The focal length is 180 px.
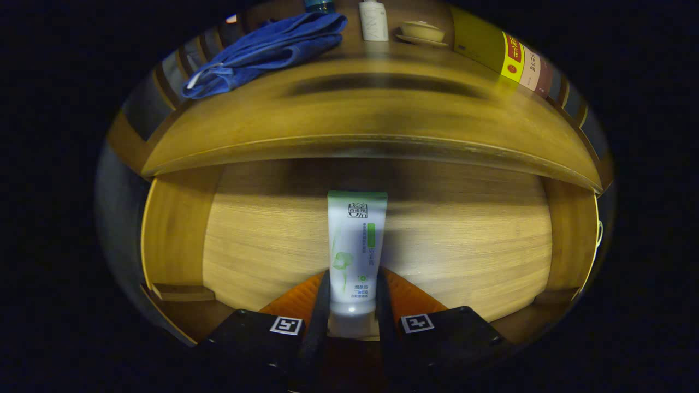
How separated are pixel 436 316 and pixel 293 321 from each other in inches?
2.65

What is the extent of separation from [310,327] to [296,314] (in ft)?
0.051

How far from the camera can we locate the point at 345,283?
0.375ft

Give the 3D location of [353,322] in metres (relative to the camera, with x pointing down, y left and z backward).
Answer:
(0.104, 0.001, -0.108)

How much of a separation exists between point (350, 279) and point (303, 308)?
0.042 metres

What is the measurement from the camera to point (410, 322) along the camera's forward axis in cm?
6.0

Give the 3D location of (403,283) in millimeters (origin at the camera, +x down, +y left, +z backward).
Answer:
(64, -35, -112)

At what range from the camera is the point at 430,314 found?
65 millimetres

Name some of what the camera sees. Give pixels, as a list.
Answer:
- folded blue cloth (268,52)
- white bottle (373,21)
- saucer (427,42)
- yellow book (502,55)
- wooden countertop (372,114)
- pulled-out drawer (464,251)

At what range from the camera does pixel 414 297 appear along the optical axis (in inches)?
3.57

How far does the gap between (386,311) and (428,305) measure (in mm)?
24

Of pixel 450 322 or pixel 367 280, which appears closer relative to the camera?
pixel 450 322

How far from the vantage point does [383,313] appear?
3.02 inches

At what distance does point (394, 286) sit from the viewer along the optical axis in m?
0.108

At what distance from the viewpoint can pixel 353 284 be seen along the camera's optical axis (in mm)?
114

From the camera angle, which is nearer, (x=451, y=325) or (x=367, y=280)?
(x=451, y=325)

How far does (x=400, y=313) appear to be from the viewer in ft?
0.248
